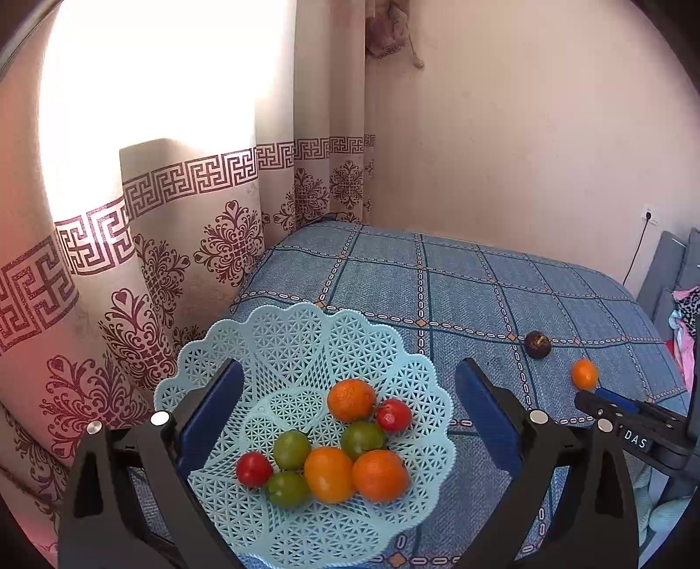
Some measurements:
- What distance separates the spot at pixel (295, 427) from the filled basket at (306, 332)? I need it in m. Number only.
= 0.090
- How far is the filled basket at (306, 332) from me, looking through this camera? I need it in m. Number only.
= 0.250
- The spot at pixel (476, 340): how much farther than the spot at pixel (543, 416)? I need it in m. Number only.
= 0.233
